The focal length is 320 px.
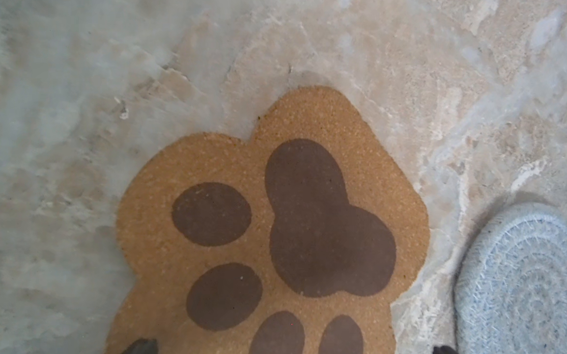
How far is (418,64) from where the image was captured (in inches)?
5.84

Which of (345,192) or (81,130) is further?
(345,192)

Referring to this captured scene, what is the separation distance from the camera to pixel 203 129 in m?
0.115

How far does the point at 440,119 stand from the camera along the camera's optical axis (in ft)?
0.502

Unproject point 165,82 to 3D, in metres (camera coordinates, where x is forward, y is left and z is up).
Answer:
(0.110, 0.039, 0.030)

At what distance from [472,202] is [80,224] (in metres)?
0.169

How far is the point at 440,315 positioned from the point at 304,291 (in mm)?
73

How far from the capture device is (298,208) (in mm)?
118

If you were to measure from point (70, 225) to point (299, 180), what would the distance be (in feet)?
0.236

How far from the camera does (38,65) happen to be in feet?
0.321

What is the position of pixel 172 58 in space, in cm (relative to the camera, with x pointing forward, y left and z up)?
(11.1, 3.7, 3.8)

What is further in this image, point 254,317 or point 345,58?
point 345,58

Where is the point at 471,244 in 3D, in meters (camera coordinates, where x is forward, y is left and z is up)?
(0.157, -0.093, -0.031)

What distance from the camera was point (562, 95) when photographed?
0.188 m

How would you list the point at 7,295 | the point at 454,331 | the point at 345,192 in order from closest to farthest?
1. the point at 7,295
2. the point at 345,192
3. the point at 454,331

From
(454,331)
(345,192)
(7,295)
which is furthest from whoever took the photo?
(454,331)

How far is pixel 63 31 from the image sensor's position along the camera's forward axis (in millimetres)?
100

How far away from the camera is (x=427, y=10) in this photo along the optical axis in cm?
15.0

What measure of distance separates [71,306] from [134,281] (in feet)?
0.056

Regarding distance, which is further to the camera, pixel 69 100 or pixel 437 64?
pixel 437 64

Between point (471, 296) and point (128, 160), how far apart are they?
15.7 cm

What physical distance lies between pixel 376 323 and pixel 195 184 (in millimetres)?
88

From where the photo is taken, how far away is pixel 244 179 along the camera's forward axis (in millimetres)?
113
